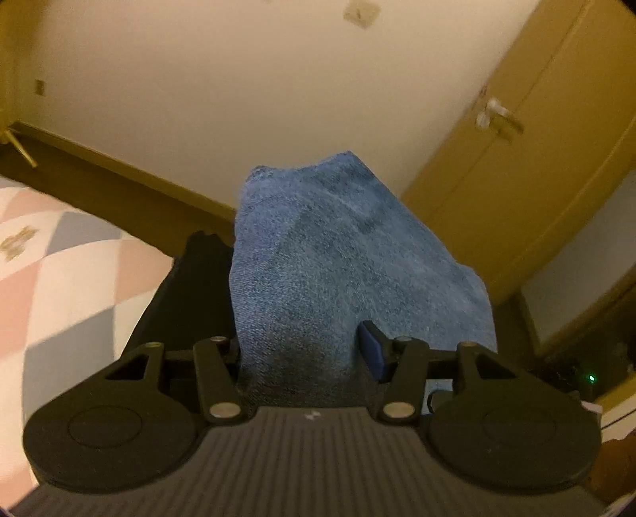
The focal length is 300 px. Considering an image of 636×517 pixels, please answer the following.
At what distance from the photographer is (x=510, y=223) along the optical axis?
3.279ft

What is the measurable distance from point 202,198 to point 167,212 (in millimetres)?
179

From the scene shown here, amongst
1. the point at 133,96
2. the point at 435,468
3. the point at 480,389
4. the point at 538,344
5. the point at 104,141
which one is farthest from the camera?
the point at 538,344

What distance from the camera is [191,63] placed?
0.830m

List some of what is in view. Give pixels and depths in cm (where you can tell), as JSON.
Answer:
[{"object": "metal handle", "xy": [492, 104], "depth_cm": 73.9}, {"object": "yellow door", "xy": [517, 179], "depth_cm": 88.0}, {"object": "black garment", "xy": [191, 286]}]

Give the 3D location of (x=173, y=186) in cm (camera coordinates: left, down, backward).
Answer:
(62.9, -29.5, -120.1)

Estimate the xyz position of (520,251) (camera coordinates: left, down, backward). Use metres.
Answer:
(-0.902, -0.005, -1.064)

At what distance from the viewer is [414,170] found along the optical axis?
107.8 cm

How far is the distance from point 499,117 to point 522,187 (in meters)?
0.293

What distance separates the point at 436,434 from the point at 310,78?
3.378ft

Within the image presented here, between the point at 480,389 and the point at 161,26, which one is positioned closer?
the point at 480,389

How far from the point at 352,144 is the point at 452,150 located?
14.35 inches

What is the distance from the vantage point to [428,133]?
0.966 metres

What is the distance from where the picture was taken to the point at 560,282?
198.6cm

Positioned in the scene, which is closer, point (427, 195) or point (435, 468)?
point (435, 468)

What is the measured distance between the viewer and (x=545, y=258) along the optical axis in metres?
1.070

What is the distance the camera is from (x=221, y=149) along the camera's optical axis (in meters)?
1.074

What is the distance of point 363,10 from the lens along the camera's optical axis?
0.690 meters
